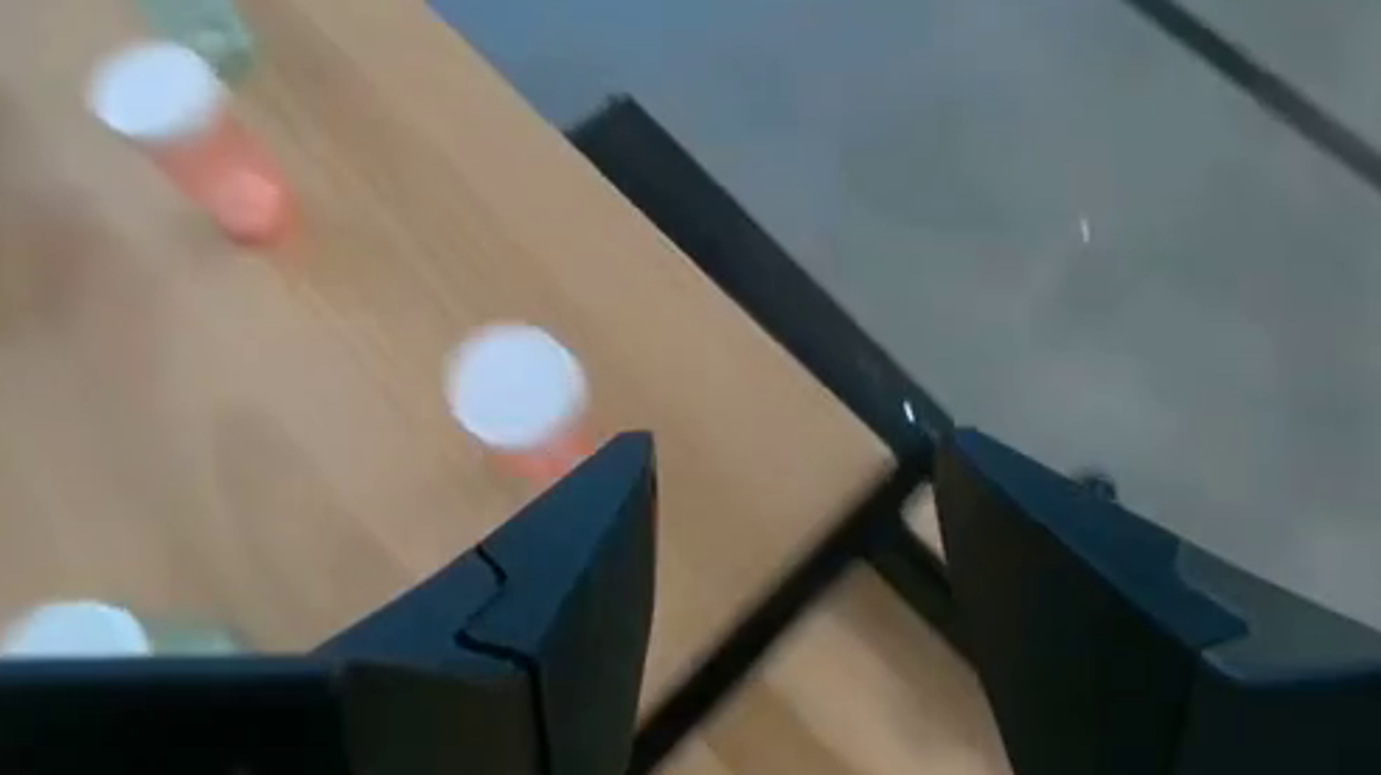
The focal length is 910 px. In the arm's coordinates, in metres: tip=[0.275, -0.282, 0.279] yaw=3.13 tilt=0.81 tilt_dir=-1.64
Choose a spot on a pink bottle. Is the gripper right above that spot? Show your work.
Pink bottle: at (161, 102)
Where the gripper would land: (732, 615)
Error right in the picture ≈ -0.139 m
Error up in the picture ≈ 0.104 m
Picture right, in the arm's axes = (cos(yaw), sin(yaw)) = (cos(3.13), sin(3.13)) = (-1.000, 0.012)
Picture up, in the arm's axes = (-sin(yaw), cos(yaw)) = (-0.012, -1.000)
Move = error right × picture right + error up × picture up = -0.139 × (-1.000, 0.012) + 0.104 × (-0.012, -1.000) = (0.138, -0.106) m
Goal = tip + move = (0.275, -0.282) + (0.138, -0.106) = (0.413, -0.388) m
Distance to move = √(0.138² + (-0.106)²) = 0.174 m
Lined up (within 0.02 m)? 0.174 ≥ 0.02, so no
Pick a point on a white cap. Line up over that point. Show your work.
White cap: at (517, 388)
Where the gripper would land: (732, 615)
Error right in the picture ≈ -0.050 m
Error up in the picture ≈ 0.037 m
Picture right, in the arm's axes = (cos(yaw), sin(yaw)) = (cos(3.13), sin(3.13)) = (-1.000, 0.012)
Picture up, in the arm's axes = (-sin(yaw), cos(yaw)) = (-0.012, -1.000)
Move = error right × picture right + error up × picture up = -0.050 × (-1.000, 0.012) + 0.037 × (-0.012, -1.000) = (0.050, -0.038) m
Goal = tip + move = (0.275, -0.282) + (0.050, -0.038) = (0.325, -0.320) m
Distance to move = √(0.050² + (-0.038)²) = 0.063 m
Lined up to begin with (within 0.02 m)? 0.063 ≥ 0.02, so no
